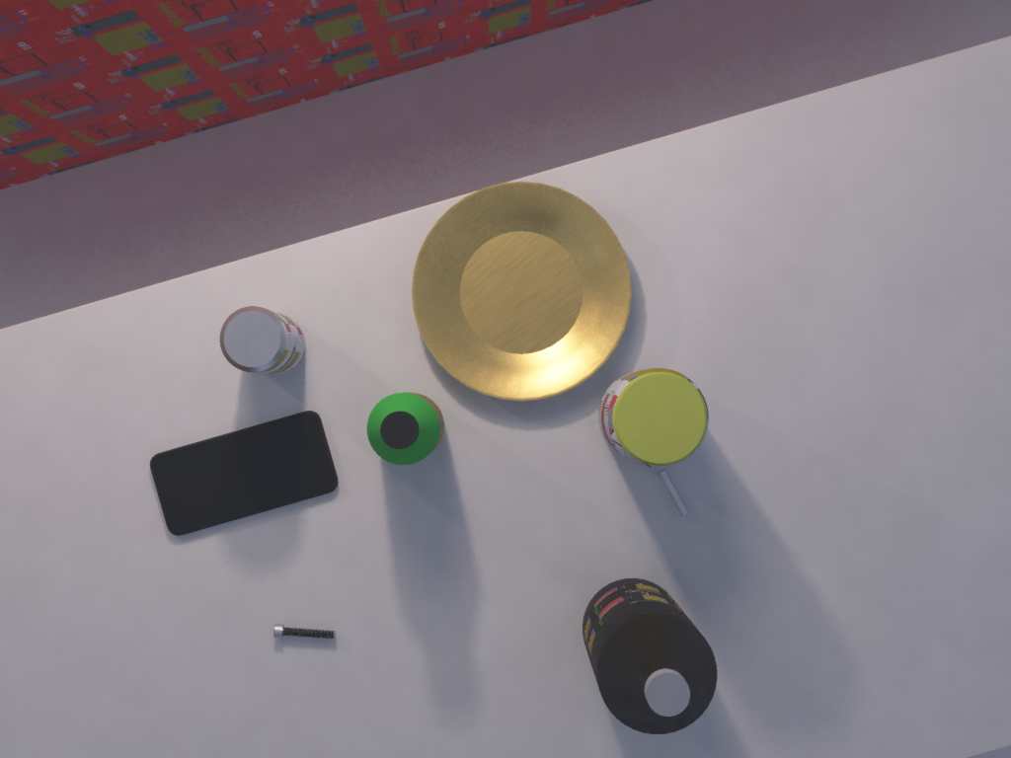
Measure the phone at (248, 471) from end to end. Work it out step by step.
Real span ≈ 15.4 cm
Edges: (159, 497), (329, 448)
Span in the image = sqrt((329 - 159)^2 + (497 - 448)^2) = 177 px
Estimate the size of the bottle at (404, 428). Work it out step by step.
Real span ≈ 6.2 cm
Edges: (367, 428), (443, 428)
Span in the image = 443 - 367 = 76 px
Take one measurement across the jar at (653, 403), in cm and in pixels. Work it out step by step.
Real span ≈ 7.8 cm
Edges: (653, 368), (653, 468)
Span in the image = 468 - 368 = 100 px
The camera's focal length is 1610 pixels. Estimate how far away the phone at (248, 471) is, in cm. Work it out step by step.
Depth = focal length * real span / span in the image = 1610 * 15.4 / 177 = 140.1 cm
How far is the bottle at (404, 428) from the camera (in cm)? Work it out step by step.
Depth = focal length * real span / span in the image = 1610 * 6.2 / 76 = 131.3 cm
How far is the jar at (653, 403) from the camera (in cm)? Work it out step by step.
Depth = focal length * real span / span in the image = 1610 * 7.8 / 100 = 125.6 cm
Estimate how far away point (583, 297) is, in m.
1.409
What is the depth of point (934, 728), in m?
1.410
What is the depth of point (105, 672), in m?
1.410
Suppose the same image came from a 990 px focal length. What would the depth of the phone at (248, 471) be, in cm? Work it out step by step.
Depth = focal length * real span / span in the image = 990 * 15.4 / 177 = 86.1 cm
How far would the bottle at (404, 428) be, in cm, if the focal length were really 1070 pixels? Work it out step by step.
Depth = focal length * real span / span in the image = 1070 * 6.2 / 76 = 87.3 cm
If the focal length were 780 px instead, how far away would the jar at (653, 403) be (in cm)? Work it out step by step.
Depth = focal length * real span / span in the image = 780 * 7.8 / 100 = 60.8 cm
